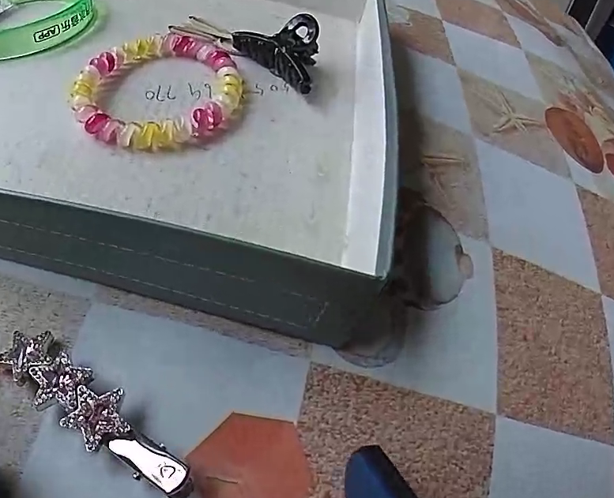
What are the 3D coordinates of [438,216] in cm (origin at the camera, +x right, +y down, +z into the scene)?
(5.1, -1.3, 18.3)

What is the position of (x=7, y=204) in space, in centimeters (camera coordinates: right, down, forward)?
(-7.2, -1.3, 10.3)

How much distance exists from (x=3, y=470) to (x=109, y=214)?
0.232 feet

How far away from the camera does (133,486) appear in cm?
10.2

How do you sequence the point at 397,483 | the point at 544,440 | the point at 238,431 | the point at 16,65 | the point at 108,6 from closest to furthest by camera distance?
the point at 397,483 → the point at 238,431 → the point at 544,440 → the point at 16,65 → the point at 108,6

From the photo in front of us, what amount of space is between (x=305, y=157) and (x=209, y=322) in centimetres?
7.6

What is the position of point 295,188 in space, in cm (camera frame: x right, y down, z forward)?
(-0.3, -2.1, 16.8)

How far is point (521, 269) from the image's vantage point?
0.589 feet

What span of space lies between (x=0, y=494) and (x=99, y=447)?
29 mm

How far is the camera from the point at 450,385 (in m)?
0.14

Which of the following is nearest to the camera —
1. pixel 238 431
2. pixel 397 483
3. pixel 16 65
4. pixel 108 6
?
pixel 397 483

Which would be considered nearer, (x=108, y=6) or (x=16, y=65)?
(x=16, y=65)

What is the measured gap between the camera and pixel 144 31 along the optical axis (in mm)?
211

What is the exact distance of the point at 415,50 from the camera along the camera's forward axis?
0.859ft

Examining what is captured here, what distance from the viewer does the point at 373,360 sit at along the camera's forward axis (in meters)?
0.14

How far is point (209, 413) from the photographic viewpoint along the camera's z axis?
4.66 inches

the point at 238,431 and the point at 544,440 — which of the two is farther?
the point at 544,440

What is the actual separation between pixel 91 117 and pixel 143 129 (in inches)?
0.77

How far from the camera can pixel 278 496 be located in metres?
0.11

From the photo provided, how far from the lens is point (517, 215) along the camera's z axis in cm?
19.8

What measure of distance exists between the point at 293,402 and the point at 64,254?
0.244 feet

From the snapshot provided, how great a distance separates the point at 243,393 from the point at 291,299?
2.9cm

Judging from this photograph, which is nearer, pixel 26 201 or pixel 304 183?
pixel 26 201
